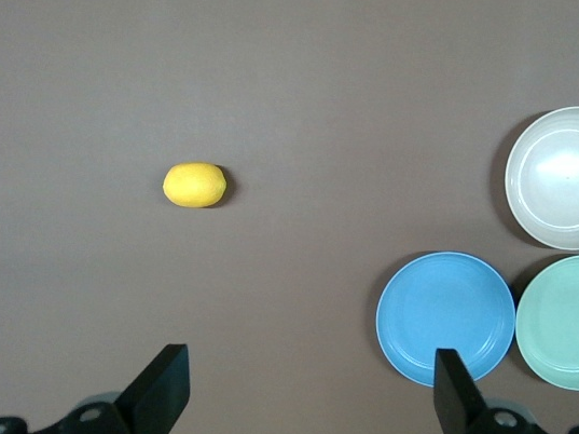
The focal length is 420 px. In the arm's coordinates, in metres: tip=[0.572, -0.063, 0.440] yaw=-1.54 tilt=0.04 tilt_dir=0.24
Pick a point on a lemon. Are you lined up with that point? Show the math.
Lemon: at (195, 184)
Going straight down, the gripper lands at: (335, 240)
Offset right in the image ~ -0.182 m
Offset up in the image ~ 0.085 m
Image right, in the arm's axes = (cos(yaw), sin(yaw)) = (cos(-1.54), sin(-1.54)) = (0.031, -1.000)
Image up, in the arm's axes = (-sin(yaw), cos(yaw)) = (1.000, 0.031)
Move = offset right * image right + offset up * image up = -0.182 * (0.031, -1.000) + 0.085 * (1.000, 0.031) = (0.079, 0.185) m
Goal = tip + move = (0.572, -0.063) + (0.079, 0.185) = (0.651, 0.122) m
Length of the move = sqrt(0.079**2 + 0.185**2) = 0.201 m
Lined up (within 0.02 m)? 0.201 >= 0.02, so no
